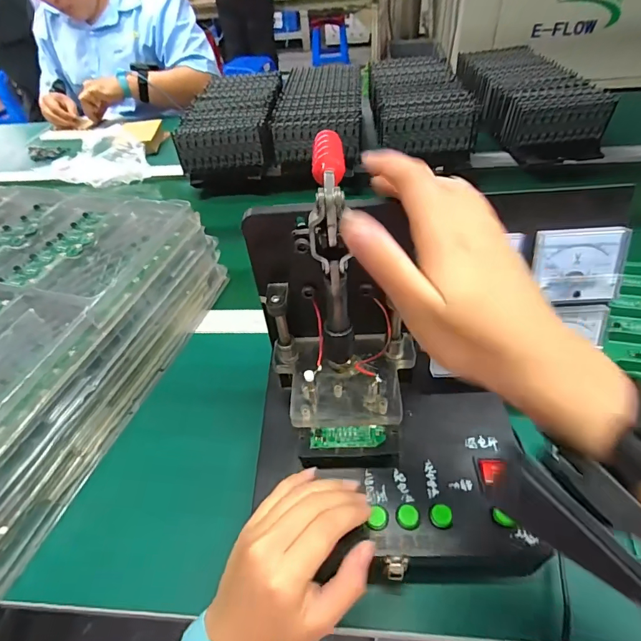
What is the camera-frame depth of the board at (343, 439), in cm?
34.1
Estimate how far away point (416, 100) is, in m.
0.85
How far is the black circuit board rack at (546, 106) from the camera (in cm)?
86.6
